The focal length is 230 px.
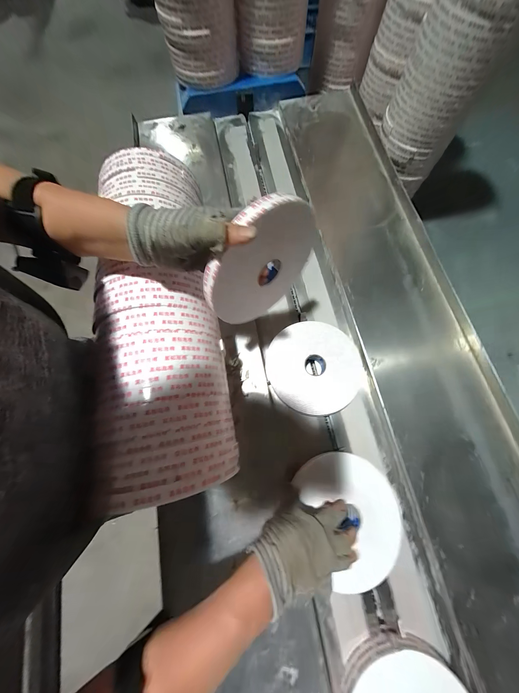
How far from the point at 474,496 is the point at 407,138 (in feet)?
2.518

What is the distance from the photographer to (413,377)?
460 millimetres

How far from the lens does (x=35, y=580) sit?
0.557ft

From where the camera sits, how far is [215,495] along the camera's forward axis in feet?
1.283

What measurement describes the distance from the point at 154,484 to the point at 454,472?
48.1cm

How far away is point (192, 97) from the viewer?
1.903 feet

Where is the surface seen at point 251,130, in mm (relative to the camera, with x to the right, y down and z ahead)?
(-22, -607, 643)

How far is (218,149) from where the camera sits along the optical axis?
59.0 centimetres

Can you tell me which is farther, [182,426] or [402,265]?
[402,265]

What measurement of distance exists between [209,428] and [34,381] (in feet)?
0.558

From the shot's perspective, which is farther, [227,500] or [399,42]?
[399,42]

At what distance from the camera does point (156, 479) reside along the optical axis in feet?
0.775

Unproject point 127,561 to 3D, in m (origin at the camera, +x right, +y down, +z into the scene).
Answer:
(-0.617, 1.006, 1.073)

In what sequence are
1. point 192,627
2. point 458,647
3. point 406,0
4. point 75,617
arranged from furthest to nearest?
1. point 75,617
2. point 406,0
3. point 458,647
4. point 192,627

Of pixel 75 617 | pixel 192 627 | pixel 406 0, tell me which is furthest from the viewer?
pixel 75 617

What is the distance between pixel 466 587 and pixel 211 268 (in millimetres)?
580

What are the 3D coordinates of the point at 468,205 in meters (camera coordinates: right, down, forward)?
(0.682, -0.458, 0.746)

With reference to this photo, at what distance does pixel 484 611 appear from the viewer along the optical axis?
33.5 centimetres

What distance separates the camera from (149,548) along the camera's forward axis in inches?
43.64

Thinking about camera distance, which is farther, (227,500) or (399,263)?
(399,263)

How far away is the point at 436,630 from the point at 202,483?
0.451 metres

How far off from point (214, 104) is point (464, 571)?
1.096 meters

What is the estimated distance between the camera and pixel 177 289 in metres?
0.315
